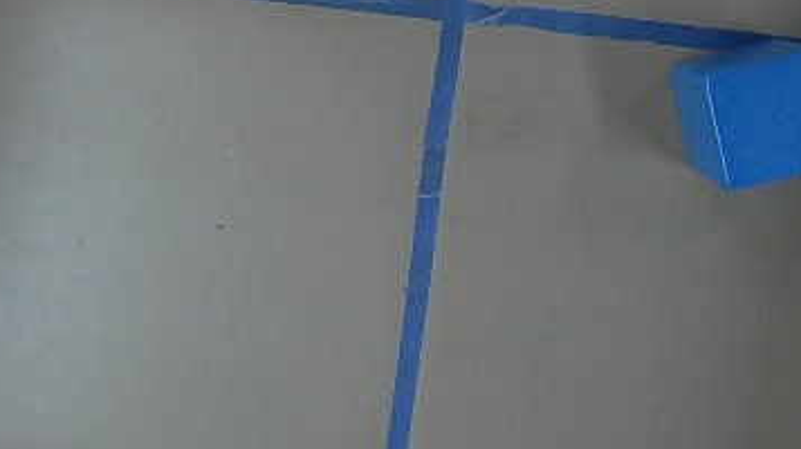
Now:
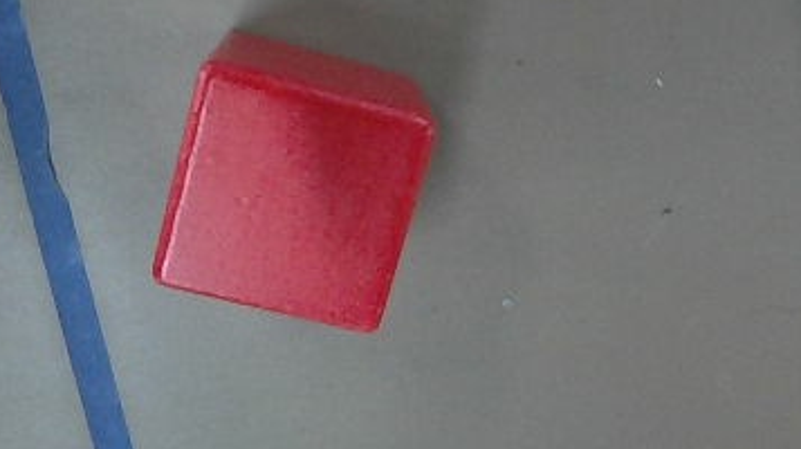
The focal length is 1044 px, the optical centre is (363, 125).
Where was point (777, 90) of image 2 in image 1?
[295, 178]
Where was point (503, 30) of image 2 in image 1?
[157, 101]
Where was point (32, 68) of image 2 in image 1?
out of view
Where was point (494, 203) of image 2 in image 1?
[130, 193]
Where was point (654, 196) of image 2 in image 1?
[216, 216]
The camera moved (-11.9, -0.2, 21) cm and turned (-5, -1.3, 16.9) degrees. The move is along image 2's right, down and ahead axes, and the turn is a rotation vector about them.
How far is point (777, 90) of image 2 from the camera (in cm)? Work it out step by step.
Match in image 1: (295, 178)
Lens distortion: small
With the camera's turn undone = (295, 178) rotated by (5, 1.3, -16.9) degrees = (323, 102)
Shift in x = 323 - 777 = -454 px
Pixels from centre = 323 - 363 = -40 px
Depth = (focal length * move right - pixels from centre * move ahead) / shift = (1044 * (-11.9) - (-40) * 21) / (-454) = (-12423.6 - (-840)) / (-454) = -11583.6 / (-454) = 25.5 cm
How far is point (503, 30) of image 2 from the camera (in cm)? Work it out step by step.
Match in image 1: (157, 101)
Lens distortion: small
With the camera's turn undone = (157, 101) rotated by (5, 1.3, -16.9) degrees = (169, 69)
Shift in x = 169 - 503 = -334 px
Pixels from centre = 169 - 363 = -194 px
Depth = (focal length * move right - pixels from centre * move ahead) / shift = (1044 * (-11.9) - (-194) * 21) / (-334) = (-12423.6 - (-4074)) / (-334) = -8349.6 / (-334) = 25.0 cm
